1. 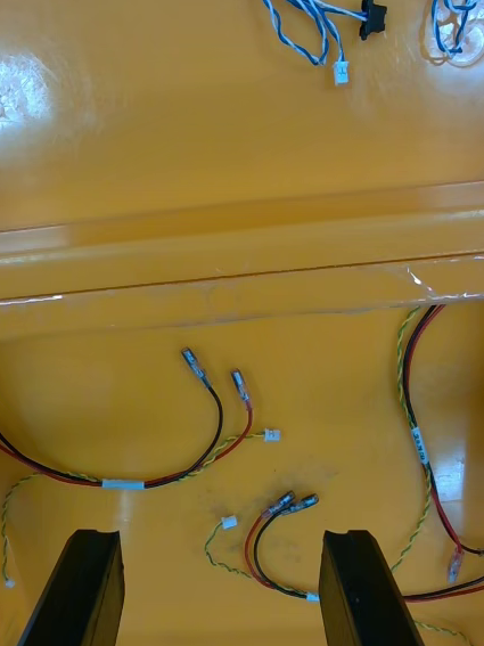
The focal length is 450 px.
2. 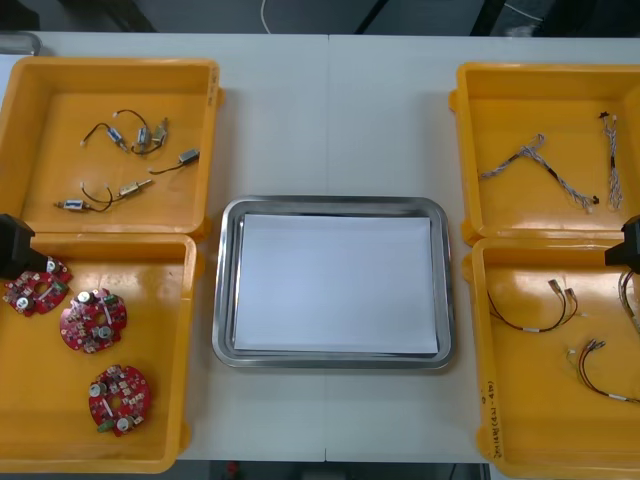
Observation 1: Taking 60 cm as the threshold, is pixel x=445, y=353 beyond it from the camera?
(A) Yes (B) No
B
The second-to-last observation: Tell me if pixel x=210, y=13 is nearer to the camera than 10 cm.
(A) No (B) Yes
A
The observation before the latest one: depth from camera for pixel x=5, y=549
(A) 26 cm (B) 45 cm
A
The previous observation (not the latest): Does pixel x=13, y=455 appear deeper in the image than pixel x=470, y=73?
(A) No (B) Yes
B
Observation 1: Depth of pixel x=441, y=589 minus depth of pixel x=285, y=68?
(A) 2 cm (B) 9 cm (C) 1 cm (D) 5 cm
B
